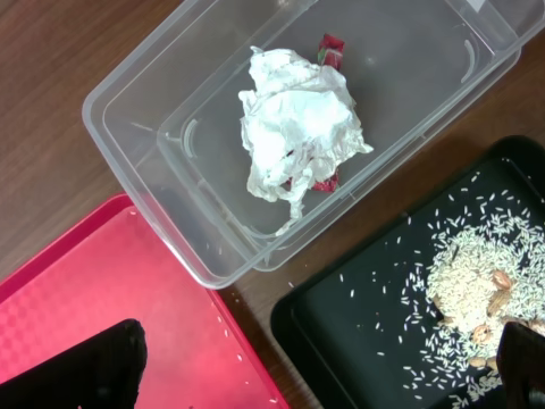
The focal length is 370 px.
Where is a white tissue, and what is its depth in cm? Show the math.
Location: (300, 120)
Edge pixels: (246, 148), (353, 107)
Apparent span = √((353 − 246)² + (148 − 107)²) = 115 px
Actual span ≈ 10.0 cm
Depth = focal length × actual span / apparent span = 370 × 10.0 / 115 = 32.2 cm
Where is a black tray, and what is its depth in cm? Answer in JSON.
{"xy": [330, 340], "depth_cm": 34.9}
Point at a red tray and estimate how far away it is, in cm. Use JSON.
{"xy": [106, 277], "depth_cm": 38.6}
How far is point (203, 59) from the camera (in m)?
0.34
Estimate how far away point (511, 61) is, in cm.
31.8
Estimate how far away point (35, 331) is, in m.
0.40
